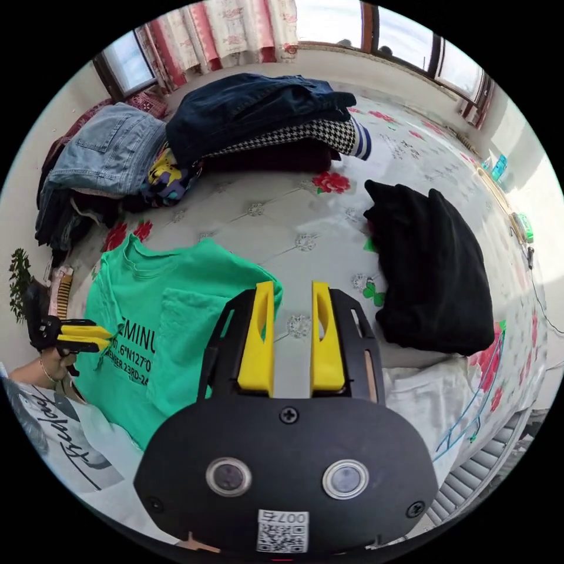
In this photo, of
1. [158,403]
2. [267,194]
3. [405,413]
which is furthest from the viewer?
[267,194]

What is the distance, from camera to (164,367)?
22.5cm

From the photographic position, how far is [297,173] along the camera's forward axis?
0.328 metres

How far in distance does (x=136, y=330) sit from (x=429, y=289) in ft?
1.670

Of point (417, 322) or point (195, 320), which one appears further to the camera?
point (195, 320)

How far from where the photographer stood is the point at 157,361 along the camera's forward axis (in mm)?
231

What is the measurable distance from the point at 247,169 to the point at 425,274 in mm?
423

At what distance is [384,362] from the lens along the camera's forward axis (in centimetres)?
20.9

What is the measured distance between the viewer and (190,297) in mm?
251

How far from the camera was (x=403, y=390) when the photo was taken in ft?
0.509

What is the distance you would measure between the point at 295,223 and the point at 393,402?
322 mm

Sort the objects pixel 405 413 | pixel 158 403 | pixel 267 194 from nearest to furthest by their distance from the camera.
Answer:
pixel 405 413 → pixel 158 403 → pixel 267 194

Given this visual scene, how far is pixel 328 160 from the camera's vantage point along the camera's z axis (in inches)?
11.21

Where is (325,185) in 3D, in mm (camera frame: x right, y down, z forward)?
(98, -219, 312)

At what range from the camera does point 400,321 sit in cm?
16.7

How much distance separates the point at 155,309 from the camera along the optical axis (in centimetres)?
26.2

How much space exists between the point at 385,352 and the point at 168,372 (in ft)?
1.171

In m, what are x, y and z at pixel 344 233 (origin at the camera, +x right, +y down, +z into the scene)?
(0.116, -0.097, 0.278)

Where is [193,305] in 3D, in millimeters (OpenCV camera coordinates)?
(-143, 31, 248)

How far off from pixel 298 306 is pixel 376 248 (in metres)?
0.176

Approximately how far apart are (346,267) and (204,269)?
0.239 metres

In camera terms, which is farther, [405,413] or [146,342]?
[146,342]
